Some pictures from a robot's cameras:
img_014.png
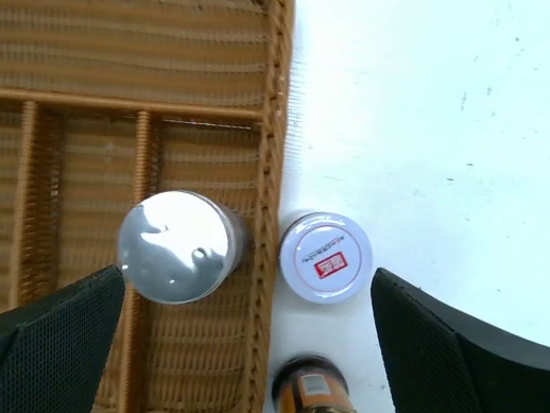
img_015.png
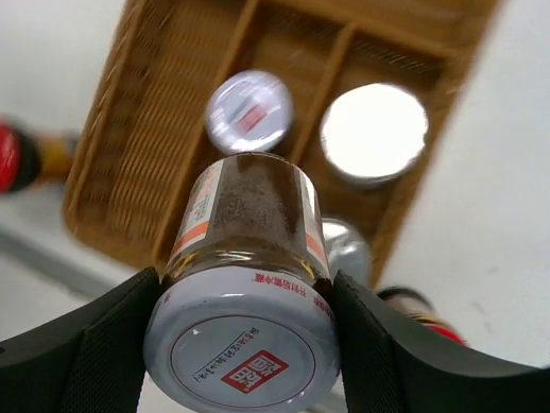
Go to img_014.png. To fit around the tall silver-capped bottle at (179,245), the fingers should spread 6 cm.
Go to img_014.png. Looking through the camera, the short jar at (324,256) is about 27 cm away.
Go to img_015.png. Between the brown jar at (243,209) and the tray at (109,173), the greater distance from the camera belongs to the tray.
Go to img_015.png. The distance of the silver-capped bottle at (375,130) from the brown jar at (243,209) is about 14 cm.
